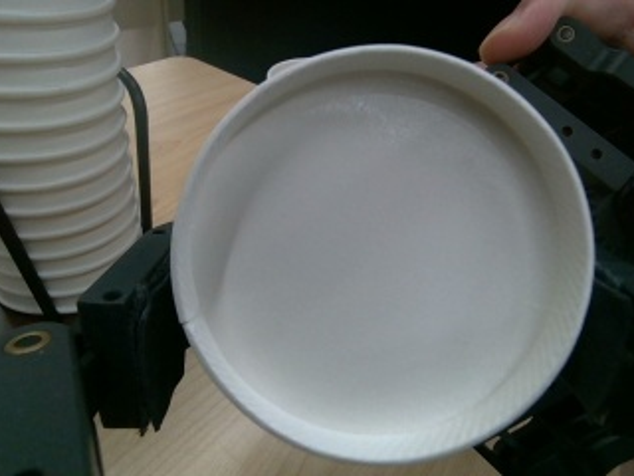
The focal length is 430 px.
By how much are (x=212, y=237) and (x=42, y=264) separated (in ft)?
0.595

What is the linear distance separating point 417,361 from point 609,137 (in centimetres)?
9.8

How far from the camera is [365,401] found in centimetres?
8.1

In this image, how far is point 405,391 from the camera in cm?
8.1

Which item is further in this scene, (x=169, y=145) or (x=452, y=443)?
(x=169, y=145)

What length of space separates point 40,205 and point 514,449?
0.694ft

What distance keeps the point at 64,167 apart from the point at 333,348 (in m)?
0.168

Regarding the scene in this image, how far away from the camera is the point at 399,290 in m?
0.083

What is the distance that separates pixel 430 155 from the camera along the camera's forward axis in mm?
81

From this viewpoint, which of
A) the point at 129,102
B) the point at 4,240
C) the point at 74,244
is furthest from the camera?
the point at 129,102

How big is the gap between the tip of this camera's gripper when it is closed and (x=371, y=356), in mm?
34

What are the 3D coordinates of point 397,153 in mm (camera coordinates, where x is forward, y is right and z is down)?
(81, 15, -16)

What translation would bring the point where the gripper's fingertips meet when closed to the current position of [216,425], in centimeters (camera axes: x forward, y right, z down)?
(10.5, -6.0, 8.8)

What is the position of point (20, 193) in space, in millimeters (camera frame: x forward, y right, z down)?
(189, -132, -20)

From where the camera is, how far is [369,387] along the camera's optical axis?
8.2cm

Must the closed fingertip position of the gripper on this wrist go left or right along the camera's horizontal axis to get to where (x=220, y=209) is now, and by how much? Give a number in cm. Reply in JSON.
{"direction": "left", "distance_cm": 2.6}

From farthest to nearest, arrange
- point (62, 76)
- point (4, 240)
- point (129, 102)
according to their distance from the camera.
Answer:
point (129, 102) > point (4, 240) > point (62, 76)

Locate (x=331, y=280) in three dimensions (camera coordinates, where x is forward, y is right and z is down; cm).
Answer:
(8.4, 0.3, 0.8)

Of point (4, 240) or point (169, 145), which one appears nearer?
point (4, 240)

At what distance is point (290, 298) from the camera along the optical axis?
8.4cm

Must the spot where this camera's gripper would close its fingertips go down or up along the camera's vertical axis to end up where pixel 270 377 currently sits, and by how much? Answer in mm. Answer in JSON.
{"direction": "down", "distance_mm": 20}

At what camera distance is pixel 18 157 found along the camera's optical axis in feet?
0.581

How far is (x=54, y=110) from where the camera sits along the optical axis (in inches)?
6.90

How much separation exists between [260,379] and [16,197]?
169 mm

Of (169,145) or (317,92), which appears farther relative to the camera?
(169,145)

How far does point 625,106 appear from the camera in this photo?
11.7cm

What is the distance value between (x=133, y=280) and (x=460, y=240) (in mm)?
61
